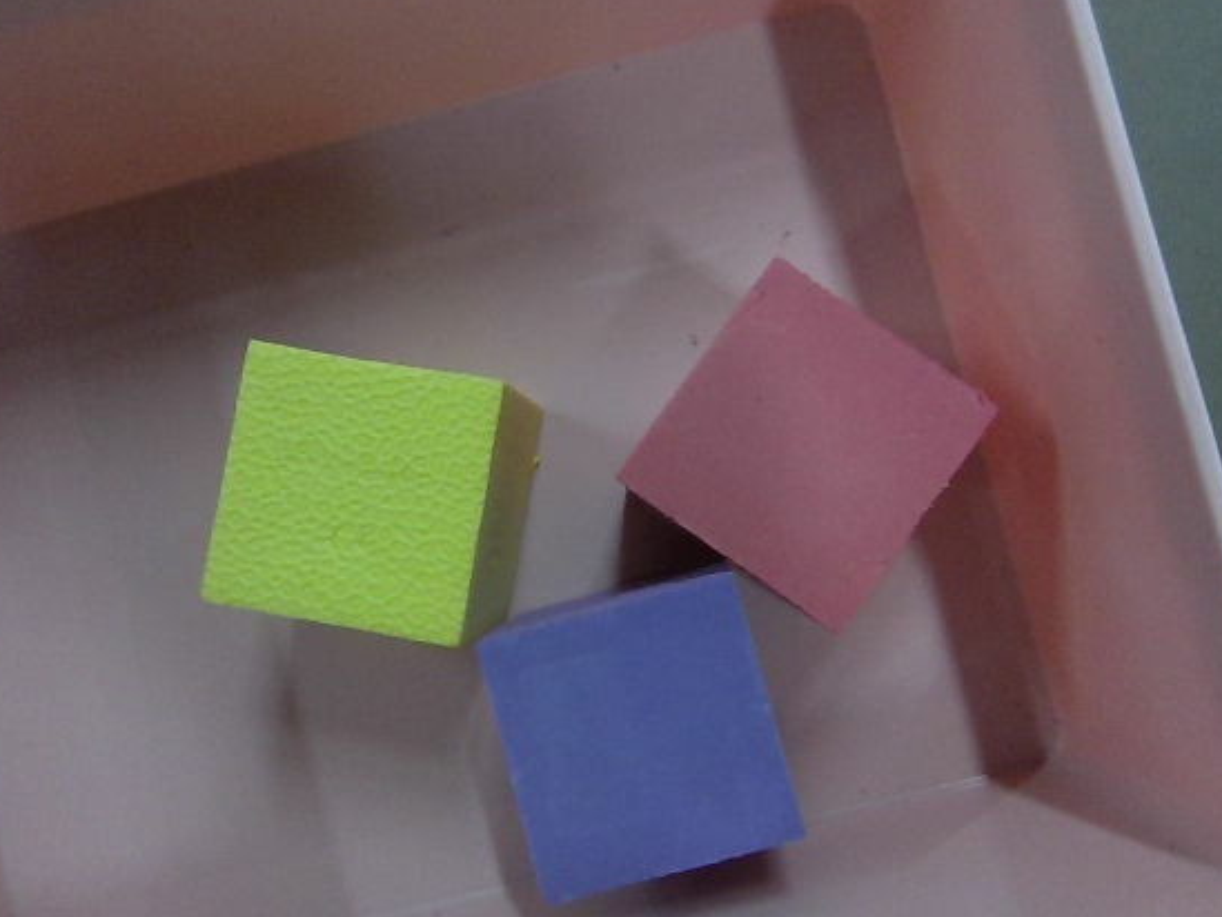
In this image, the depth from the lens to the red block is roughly 23.6 cm.
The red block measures 6.1 cm across.
